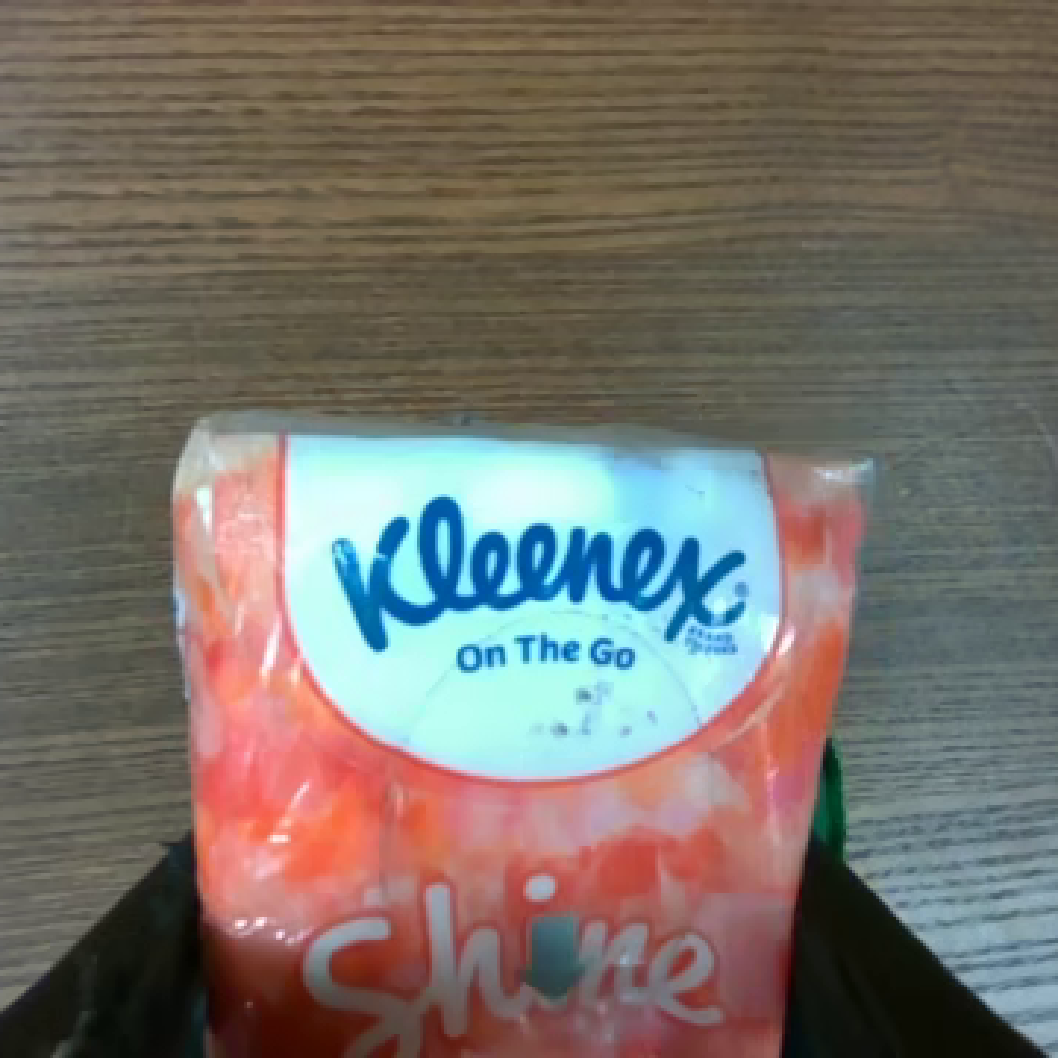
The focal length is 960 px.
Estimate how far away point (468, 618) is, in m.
0.068
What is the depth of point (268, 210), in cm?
17.0
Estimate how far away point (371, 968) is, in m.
0.069
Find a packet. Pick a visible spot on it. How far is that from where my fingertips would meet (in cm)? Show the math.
Where the fingertips would meet: pixel (512, 869), depth: about 9.5 cm
Packet: pixel (515, 618), depth: about 6.8 cm
Ahead = object depth - fingertip depth = 6.8 - 9.5 = -2.7 cm
Right of the fingertips: about 0.1 cm
Down from the fingertips: about -2.8 cm
Total distance = sqrt(ahead^2 + right^2 + down^2) = sqrt((-2.7)^2 + 0.1^2 + (-2.8)^2) = 3.9 cm
